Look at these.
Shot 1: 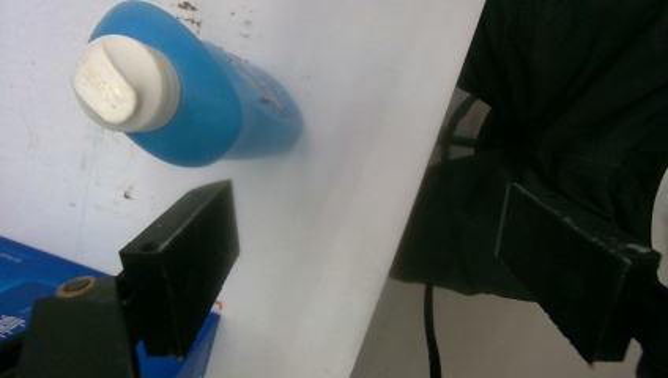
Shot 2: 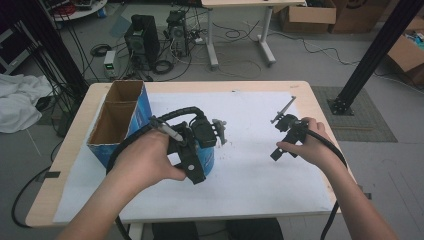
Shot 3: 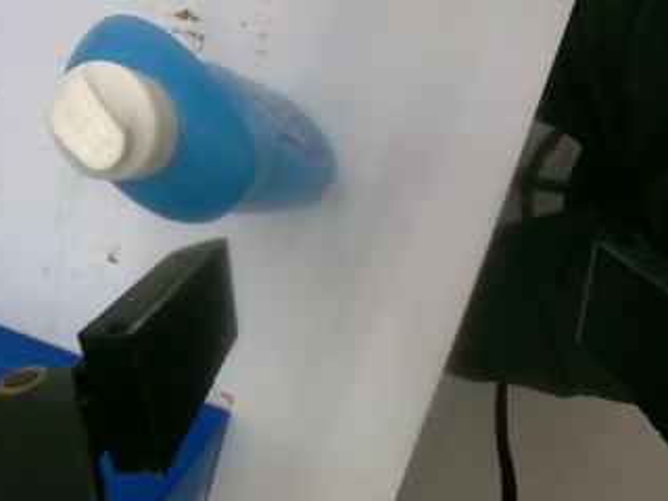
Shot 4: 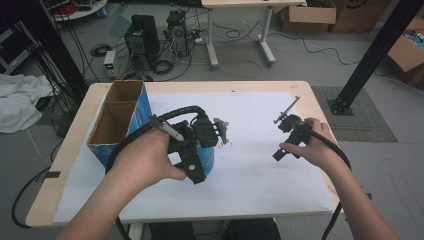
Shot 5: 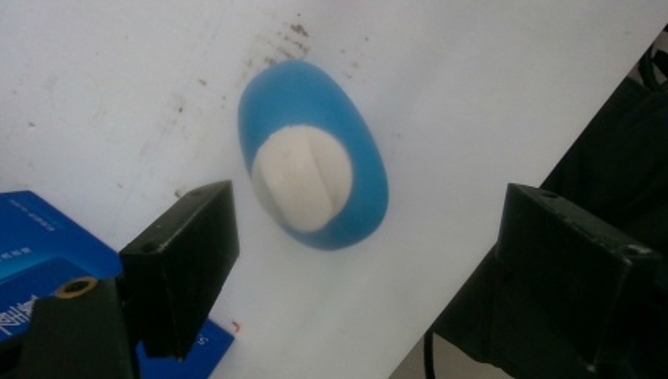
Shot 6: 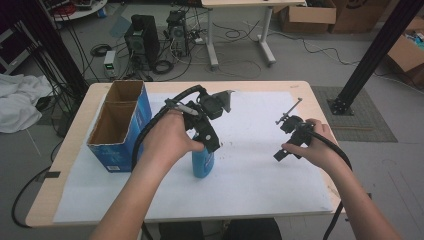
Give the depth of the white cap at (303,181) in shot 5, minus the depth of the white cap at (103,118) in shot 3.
-20 millimeters
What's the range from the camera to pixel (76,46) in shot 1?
302 millimeters
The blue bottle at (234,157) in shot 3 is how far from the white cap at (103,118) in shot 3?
42 millimeters
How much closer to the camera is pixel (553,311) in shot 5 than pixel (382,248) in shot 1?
234 millimeters
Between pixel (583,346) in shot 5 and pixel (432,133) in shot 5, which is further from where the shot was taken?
pixel (432,133) in shot 5
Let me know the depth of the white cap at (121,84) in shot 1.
107 millimeters
